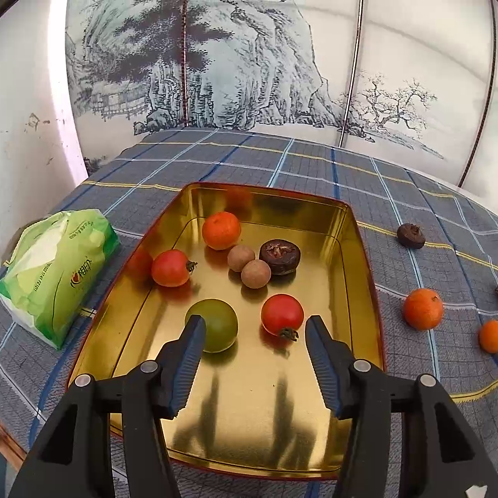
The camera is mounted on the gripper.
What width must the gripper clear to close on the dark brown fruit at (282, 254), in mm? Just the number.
37

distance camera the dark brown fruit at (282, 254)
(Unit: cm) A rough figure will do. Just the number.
21

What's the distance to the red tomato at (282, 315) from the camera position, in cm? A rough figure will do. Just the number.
16

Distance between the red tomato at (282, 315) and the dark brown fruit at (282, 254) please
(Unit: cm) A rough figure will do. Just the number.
7

